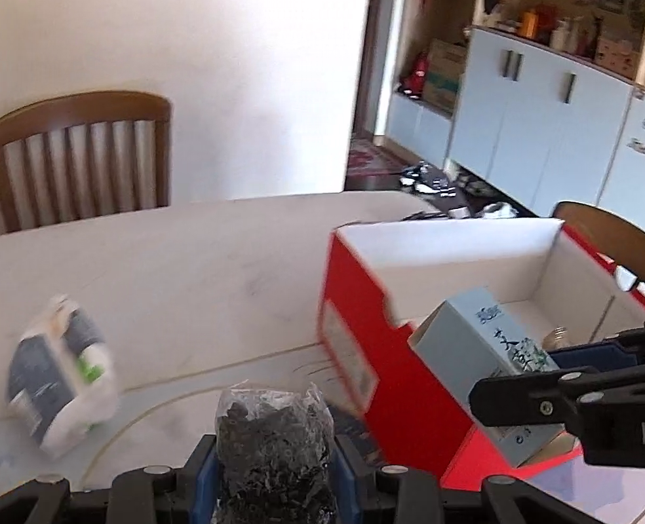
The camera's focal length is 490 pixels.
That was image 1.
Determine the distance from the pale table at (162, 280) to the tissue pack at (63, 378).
204 millimetres
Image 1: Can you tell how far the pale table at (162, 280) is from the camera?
488 millimetres
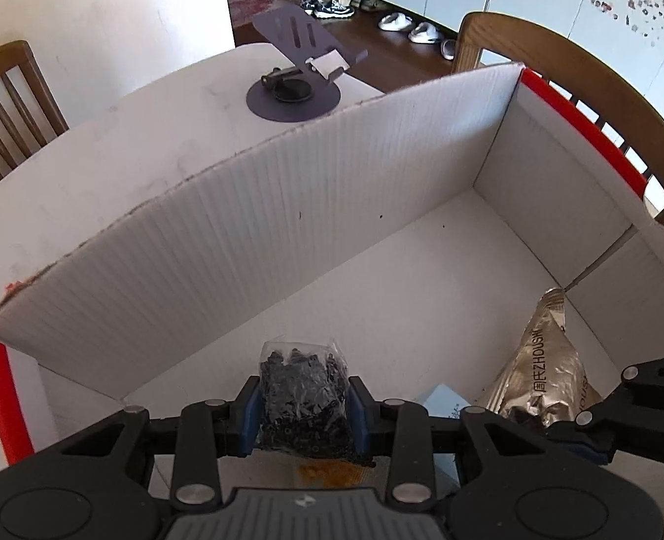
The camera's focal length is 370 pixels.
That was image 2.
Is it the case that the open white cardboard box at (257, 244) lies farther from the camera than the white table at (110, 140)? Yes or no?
no
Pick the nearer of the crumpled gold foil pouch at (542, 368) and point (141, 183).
the crumpled gold foil pouch at (542, 368)
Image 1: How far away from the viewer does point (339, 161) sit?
1499 millimetres
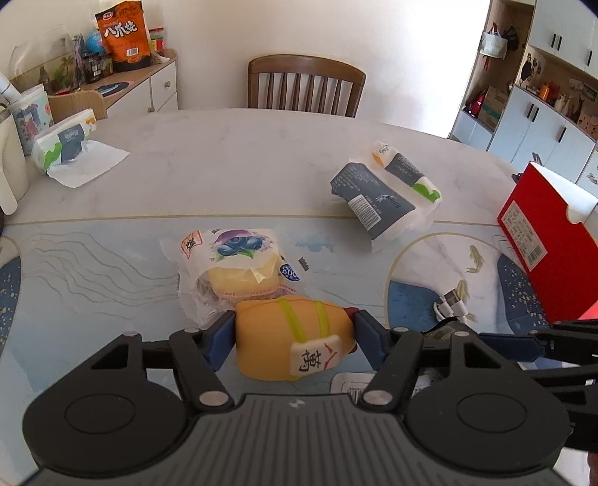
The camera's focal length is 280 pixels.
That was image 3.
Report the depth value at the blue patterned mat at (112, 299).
192 millimetres
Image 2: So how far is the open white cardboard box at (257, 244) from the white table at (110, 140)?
233 millimetres
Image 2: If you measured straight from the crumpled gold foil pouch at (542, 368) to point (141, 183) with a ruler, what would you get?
286 millimetres
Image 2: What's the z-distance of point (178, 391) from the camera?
177 millimetres
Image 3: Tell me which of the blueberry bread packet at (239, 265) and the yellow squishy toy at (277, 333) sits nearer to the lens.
the yellow squishy toy
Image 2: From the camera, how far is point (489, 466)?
63 millimetres
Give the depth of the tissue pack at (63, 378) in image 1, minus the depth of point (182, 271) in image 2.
161 millimetres
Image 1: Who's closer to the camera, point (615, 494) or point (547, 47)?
point (615, 494)
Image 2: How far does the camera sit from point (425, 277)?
217 millimetres
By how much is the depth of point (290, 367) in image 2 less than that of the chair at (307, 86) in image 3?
852 millimetres
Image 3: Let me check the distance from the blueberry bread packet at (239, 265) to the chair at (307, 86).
1054 millimetres
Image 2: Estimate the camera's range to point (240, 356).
189 millimetres
